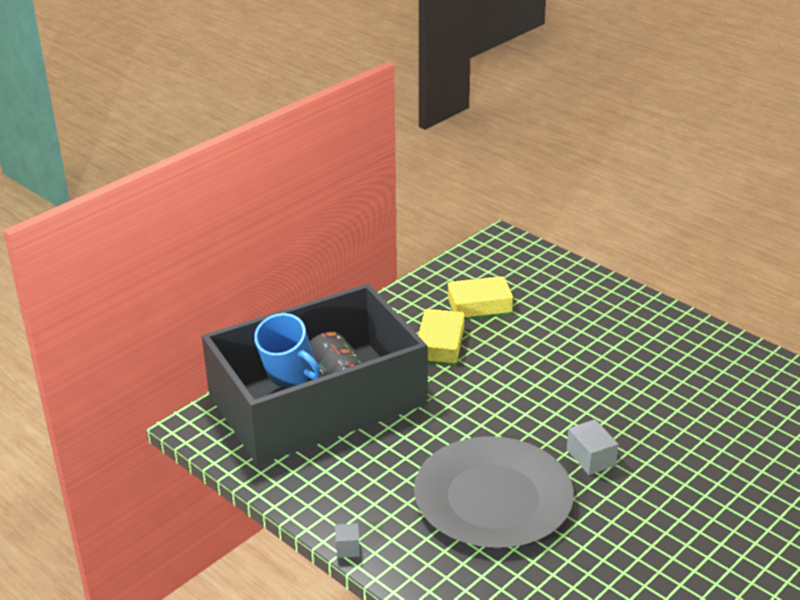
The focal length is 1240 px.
What distance is the sponge at (x=442, y=336) from the camera at? No need to be exact.

2.1 m

Verify: the block at (x=347, y=540) has smaller depth from the camera than the mug at (x=282, y=340).

Yep

Compute the depth of the surface at (x=347, y=367) in camera coordinates. No need to be exact.

2.0 m

In terms of depth, which comes first from the camera: the surface at (x=179, y=188) or the surface at (x=227, y=515)?

The surface at (x=179, y=188)

What's the distance to the surface at (x=392, y=277) from the camera position? No need to be exact.

2.8 m

how far apart the sponge at (x=442, y=336) and the mug at (x=282, y=340)
No need to be exact.

0.3 m

Where along the depth axis is the surface at (x=424, y=346), counting from the camera? No need to be exact.

1.9 m

